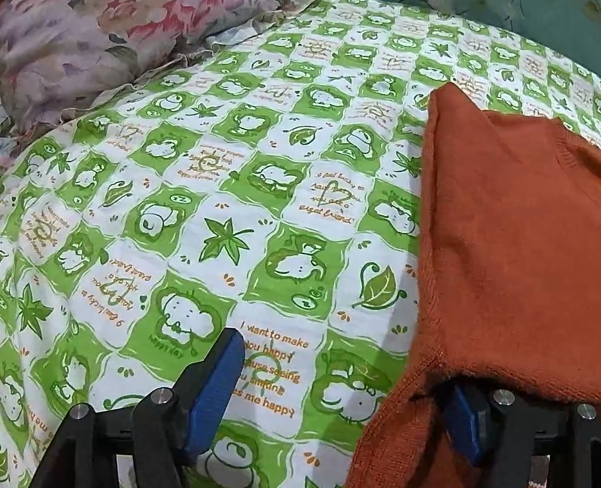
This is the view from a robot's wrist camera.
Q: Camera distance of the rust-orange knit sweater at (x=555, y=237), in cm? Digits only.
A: 12.5
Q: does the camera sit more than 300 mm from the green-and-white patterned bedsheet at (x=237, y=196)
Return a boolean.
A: False
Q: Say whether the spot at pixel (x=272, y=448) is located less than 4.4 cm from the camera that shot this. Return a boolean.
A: False
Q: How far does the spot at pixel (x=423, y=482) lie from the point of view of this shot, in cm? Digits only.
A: 7.8
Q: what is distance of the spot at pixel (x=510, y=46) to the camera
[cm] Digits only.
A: 26.2
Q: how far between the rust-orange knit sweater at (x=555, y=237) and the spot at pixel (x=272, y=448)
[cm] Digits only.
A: 16.8
